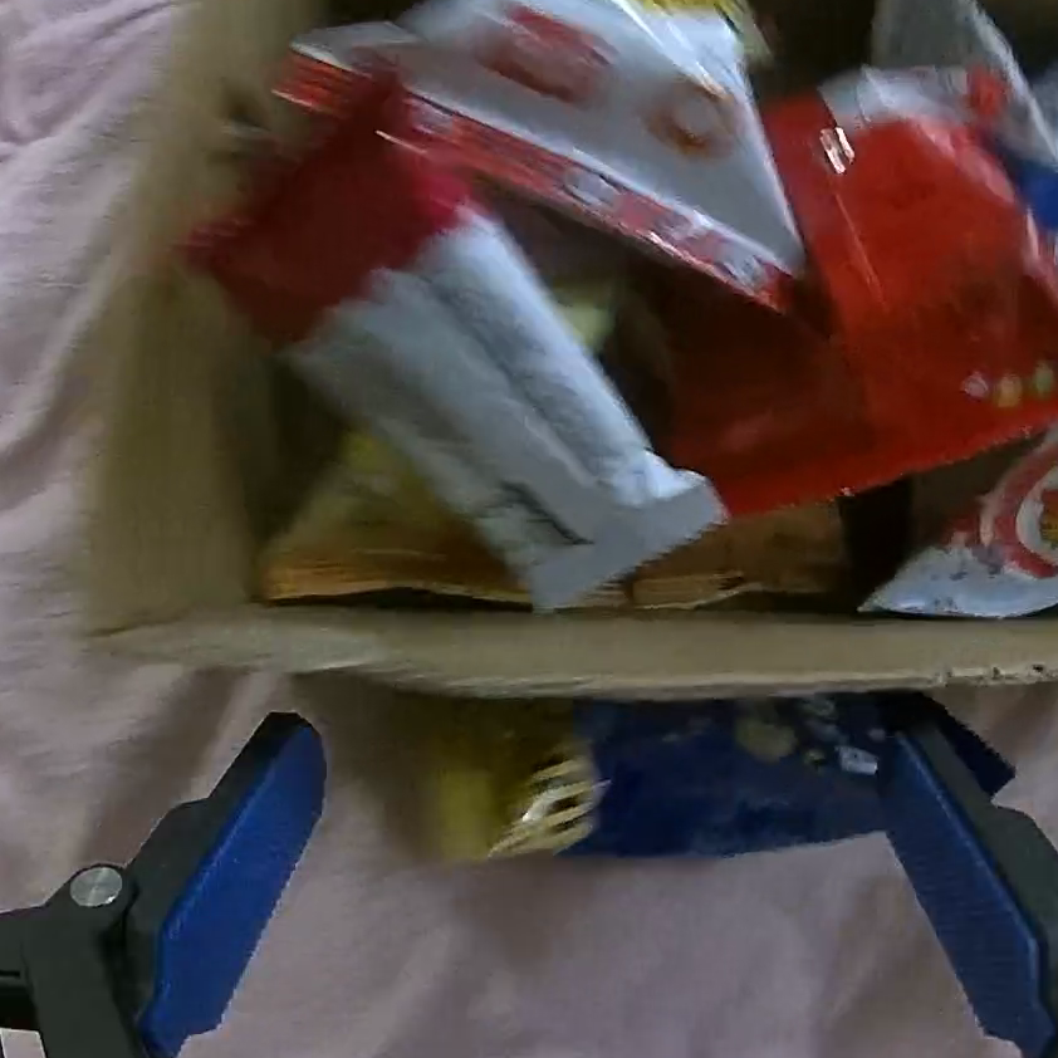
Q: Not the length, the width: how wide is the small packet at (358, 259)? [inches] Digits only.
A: 1.4
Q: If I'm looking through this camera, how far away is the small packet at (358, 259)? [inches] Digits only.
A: 3.8
